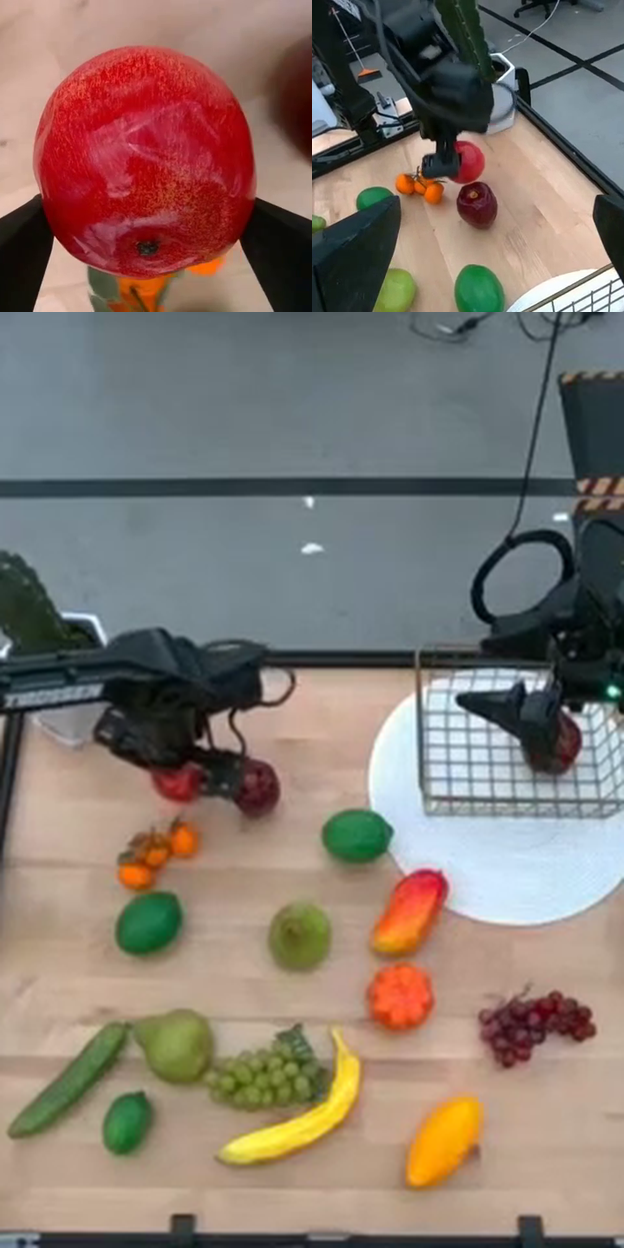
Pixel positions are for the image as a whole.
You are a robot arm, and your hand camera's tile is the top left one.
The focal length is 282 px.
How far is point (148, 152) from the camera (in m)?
0.071
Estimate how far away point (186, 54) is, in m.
0.151
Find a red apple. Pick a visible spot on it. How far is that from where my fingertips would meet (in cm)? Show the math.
Where the fingertips would meet: at (143, 207), depth: about 11.0 cm
Red apple: at (146, 160), depth: about 7.1 cm
Forward = object depth - fingertip depth = 7.1 - 11.0 = -3.9 cm
Right of the fingertips: about -0.3 cm
Down from the fingertips: about -1.9 cm
Straight-line distance = sqrt(forward^2 + right^2 + down^2) = sqrt((-3.9)^2 + (-0.3)^2 + (-1.9)^2) = 4.3 cm
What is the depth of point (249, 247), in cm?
9.4
